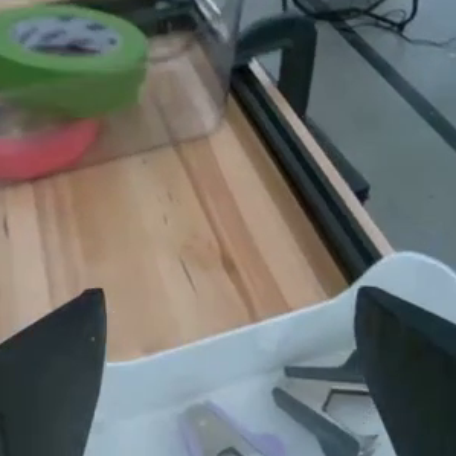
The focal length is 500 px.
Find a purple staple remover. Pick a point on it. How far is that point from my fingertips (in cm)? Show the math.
Where the fingertips would meet: pixel (236, 308), depth ≈ 10.9 cm
Purple staple remover: pixel (214, 435), depth ≈ 24.4 cm
Ahead = object depth − fingertip depth = 24.4 − 10.9 = 13.5 cm
Right of the fingertips ≈ 0.2 cm
Down from the fingertips ≈ 8.6 cm
Distance = √(ahead² + right² + down²) = √(13.5² + 0.2² + 8.6²) = 16.0 cm
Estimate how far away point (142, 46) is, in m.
0.367
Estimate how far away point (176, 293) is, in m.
0.309
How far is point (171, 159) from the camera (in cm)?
38.8
